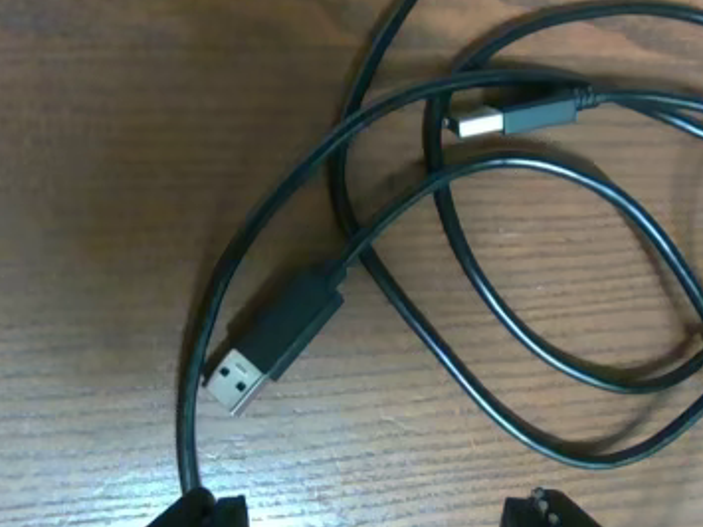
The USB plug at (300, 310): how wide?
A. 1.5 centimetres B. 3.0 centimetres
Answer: A.
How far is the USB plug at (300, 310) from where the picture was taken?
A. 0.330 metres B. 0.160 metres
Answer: B.
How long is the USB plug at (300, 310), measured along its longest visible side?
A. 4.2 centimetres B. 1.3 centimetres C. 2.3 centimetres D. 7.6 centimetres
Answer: A.
